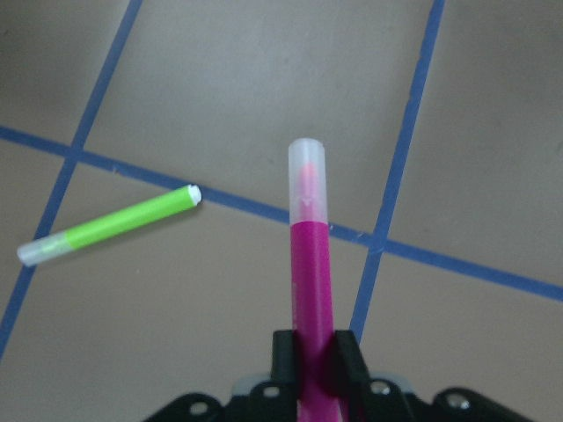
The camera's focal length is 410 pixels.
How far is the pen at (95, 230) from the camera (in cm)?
28.3
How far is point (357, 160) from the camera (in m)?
0.31
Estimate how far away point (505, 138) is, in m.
0.31
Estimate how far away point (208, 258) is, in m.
0.30
